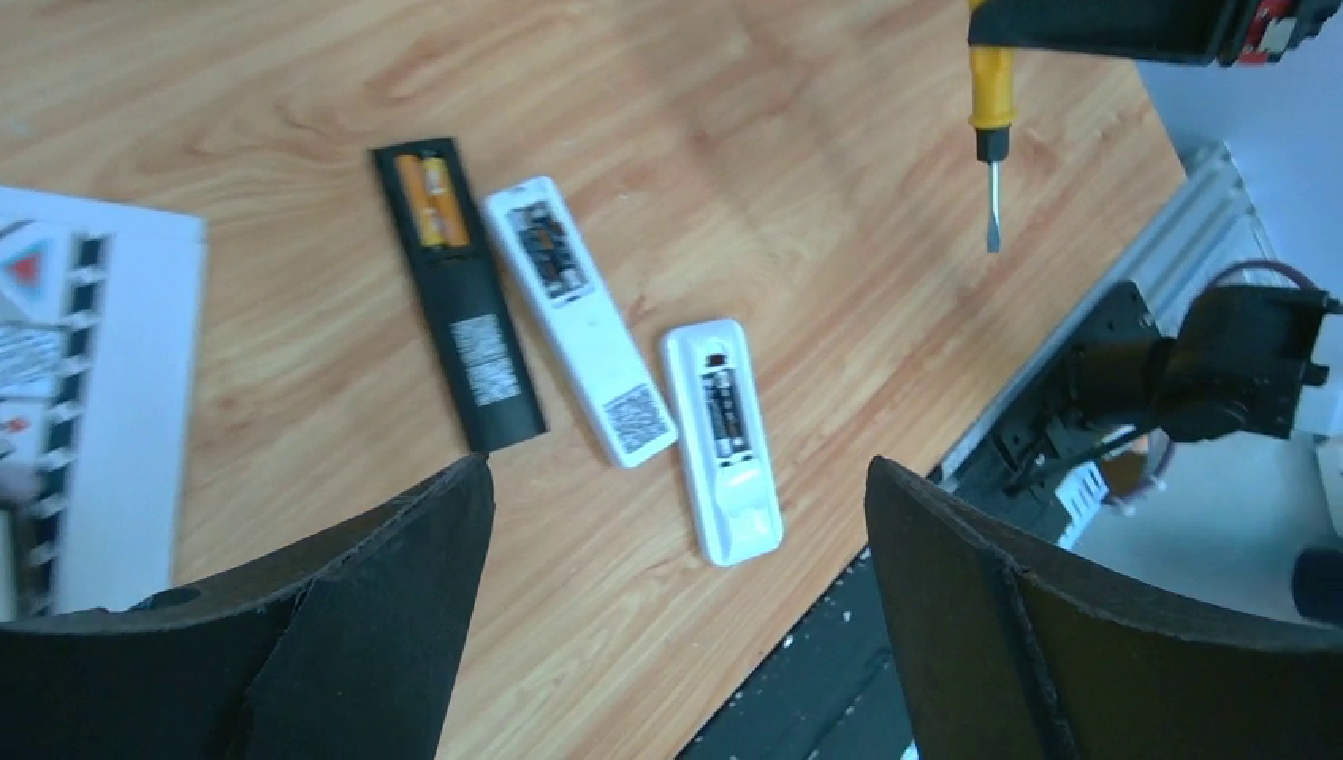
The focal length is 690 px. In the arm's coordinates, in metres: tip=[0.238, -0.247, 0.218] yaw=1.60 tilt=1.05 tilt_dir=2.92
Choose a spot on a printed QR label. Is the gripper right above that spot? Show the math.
Printed QR label: pixel (477, 336)
Spot straight below the gripper: (509, 458)
Error right in the picture ≈ -0.020 m
Error up in the picture ≈ 0.057 m
Picture right, in the arm's axes = (cos(yaw), sin(yaw)) = (cos(1.60), sin(1.60)) = (-0.029, 1.000)
Picture up, in the arm's axes = (-sin(yaw), cos(yaw)) = (-1.000, -0.029)
Move = error right × picture right + error up × picture up = -0.020 × (-0.029, 1.000) + 0.057 × (-1.000, -0.029) = (-0.056, -0.022) m
Goal = tip + move = (0.238, -0.247) + (-0.056, -0.022) = (0.182, -0.269) m
Distance to move = √((-0.056)² + (-0.022)²) = 0.060 m
Lined up (within 0.02 m)? 0.060 ≥ 0.02, so no
